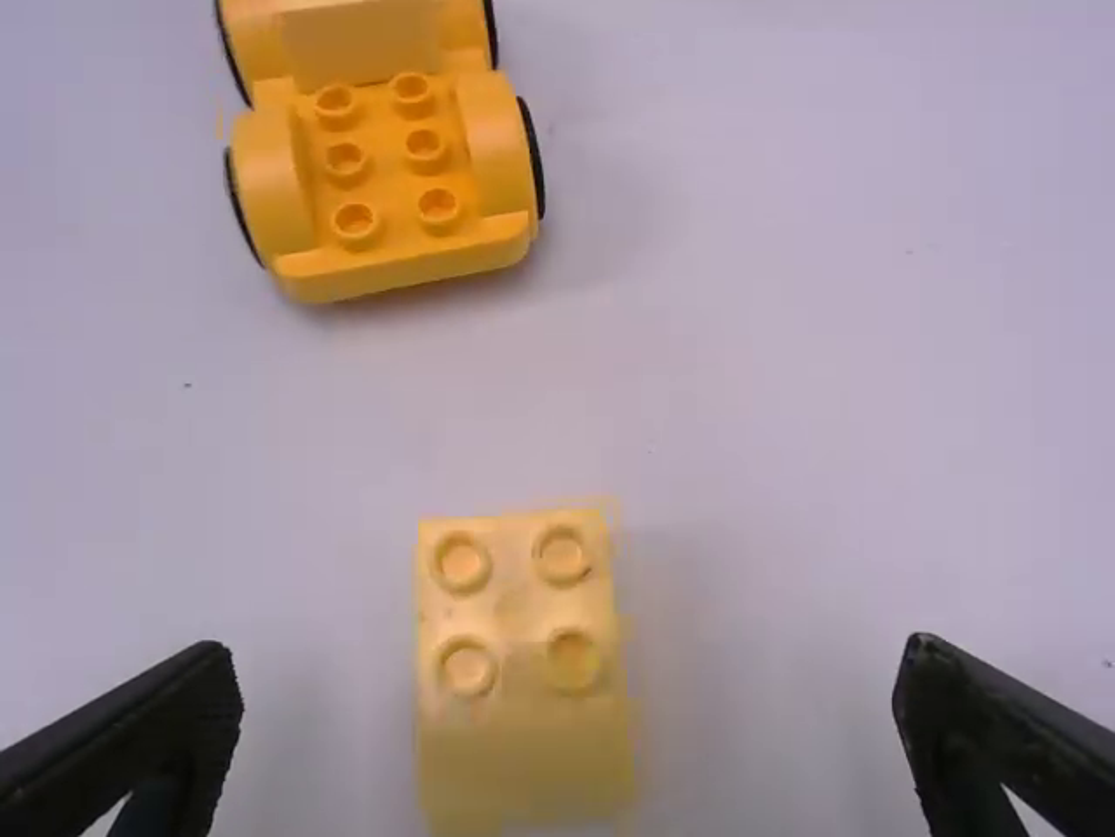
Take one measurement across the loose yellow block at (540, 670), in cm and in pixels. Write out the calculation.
Actual size ≈ 3.1 cm
Edge pixels: (415, 681), (622, 664)
Size in the image = √((622 - 415)² + (681 - 664)²) = 208 px
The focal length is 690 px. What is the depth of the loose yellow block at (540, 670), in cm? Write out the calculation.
Depth = focal length × actual size / size in the image = 690 × 3.1 / 208 = 10.3 cm
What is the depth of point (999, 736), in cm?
7.2
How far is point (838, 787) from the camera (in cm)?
11.6
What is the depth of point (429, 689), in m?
0.100
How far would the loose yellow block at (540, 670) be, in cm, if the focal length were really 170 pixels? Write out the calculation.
Depth = focal length × actual size / size in the image = 170 × 3.1 / 208 = 2.5 cm
